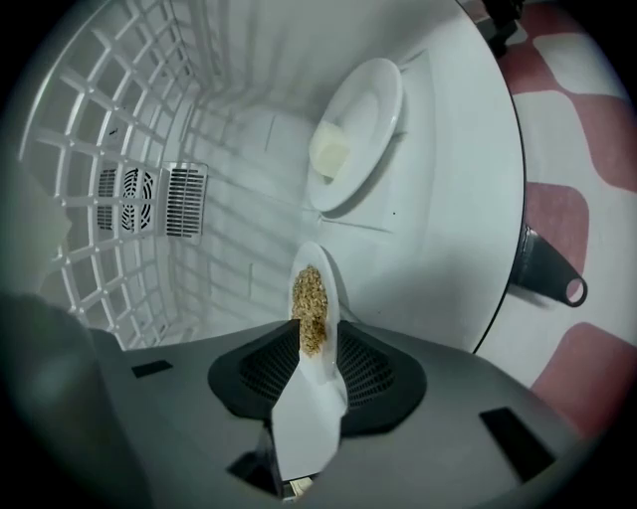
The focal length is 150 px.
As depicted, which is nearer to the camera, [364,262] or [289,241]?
[364,262]

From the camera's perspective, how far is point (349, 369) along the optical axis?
0.268 feet

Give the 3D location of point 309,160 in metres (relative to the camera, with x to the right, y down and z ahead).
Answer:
(-0.014, -0.127, 0.192)

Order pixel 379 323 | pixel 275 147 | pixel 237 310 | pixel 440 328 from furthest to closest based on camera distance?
1. pixel 237 310
2. pixel 275 147
3. pixel 379 323
4. pixel 440 328

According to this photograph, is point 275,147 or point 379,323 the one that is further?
point 275,147

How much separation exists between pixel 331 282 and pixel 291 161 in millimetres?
167

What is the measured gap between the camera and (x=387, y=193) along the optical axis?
8.6 centimetres

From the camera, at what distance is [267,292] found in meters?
0.219

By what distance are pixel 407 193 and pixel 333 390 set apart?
165 mm

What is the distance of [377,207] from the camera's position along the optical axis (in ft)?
0.307

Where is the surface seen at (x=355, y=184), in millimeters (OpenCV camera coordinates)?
(26, -48, 100)

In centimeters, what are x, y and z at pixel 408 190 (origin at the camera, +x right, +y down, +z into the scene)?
(5.0, -3.4, 7.3)

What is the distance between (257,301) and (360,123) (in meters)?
0.252

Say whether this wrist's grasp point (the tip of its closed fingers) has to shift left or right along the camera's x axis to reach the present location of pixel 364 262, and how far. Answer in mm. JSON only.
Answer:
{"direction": "right", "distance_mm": 39}

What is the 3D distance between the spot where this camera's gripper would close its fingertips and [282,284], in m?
0.128

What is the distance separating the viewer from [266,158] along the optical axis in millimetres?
173

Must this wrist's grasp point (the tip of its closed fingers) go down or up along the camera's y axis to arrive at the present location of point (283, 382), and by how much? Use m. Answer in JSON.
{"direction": "down", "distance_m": 0.035}

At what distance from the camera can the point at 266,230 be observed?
19.8cm

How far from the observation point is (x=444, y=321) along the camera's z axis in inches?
2.07

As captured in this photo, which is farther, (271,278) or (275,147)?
(271,278)

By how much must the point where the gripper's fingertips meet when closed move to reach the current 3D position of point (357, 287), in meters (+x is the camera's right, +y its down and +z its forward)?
(0.035, -0.026, 0.000)

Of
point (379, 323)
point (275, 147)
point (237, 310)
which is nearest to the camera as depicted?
point (379, 323)

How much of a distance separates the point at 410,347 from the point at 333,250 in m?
0.100

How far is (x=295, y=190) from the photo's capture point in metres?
0.197

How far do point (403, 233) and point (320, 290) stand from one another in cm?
8.6

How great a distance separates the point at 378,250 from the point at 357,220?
0.102ft

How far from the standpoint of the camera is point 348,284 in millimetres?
115
